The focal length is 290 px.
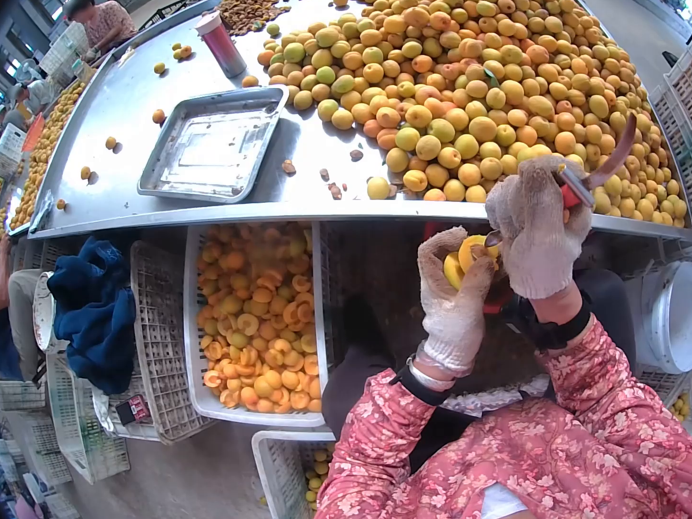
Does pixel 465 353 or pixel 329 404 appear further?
pixel 329 404

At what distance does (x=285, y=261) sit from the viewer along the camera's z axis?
660mm

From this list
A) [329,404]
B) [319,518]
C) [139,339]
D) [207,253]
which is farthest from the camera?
[207,253]

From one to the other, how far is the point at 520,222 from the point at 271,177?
1.451 feet

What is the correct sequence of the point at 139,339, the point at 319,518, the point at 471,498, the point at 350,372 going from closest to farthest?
the point at 471,498, the point at 319,518, the point at 350,372, the point at 139,339

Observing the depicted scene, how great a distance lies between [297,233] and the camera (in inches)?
26.01

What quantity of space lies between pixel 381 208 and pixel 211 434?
3.067ft

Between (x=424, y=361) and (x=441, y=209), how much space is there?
8.92 inches

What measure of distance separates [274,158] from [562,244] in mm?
506

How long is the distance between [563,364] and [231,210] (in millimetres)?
507

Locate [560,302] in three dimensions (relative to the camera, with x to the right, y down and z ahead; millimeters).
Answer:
(188, 38, 204)

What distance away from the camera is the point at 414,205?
0.425m

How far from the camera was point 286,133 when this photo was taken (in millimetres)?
558

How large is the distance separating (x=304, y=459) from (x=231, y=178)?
2.654 feet

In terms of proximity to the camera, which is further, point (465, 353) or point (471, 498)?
point (465, 353)

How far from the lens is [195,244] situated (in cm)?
67.4

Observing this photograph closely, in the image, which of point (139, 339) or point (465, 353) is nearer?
point (465, 353)

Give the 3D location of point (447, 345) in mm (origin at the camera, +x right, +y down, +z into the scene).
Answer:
(99, 86, 267)

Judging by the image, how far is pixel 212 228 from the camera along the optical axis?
685mm

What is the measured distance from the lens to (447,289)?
0.278 metres

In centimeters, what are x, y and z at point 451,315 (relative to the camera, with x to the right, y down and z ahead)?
(9.9, 5.4, 26.2)

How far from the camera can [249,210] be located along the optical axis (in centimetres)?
45.1

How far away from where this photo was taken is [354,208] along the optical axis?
0.446m
